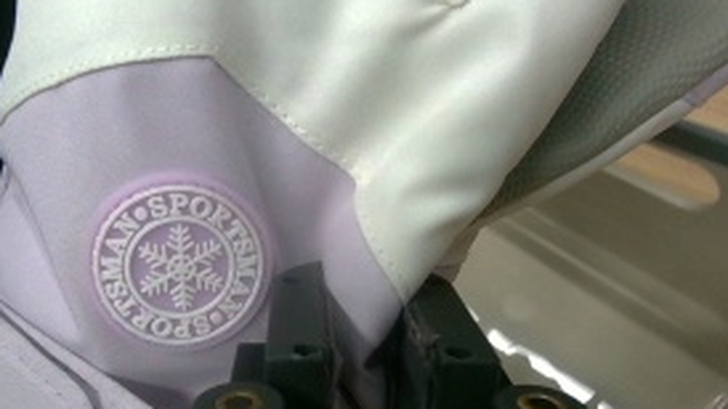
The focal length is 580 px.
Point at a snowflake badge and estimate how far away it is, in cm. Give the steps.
Position in the image: (182, 266)
Edge pixels: (94, 265), (264, 265)
Apparent span = 264 - 94 = 170 px
Actual span ≈ 2.6 cm
Distance = focal length × actual span / apparent span = 580 × 2.6 / 170 = 8.9 cm
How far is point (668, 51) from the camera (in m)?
0.09
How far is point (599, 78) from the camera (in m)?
0.09
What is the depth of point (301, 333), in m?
0.08
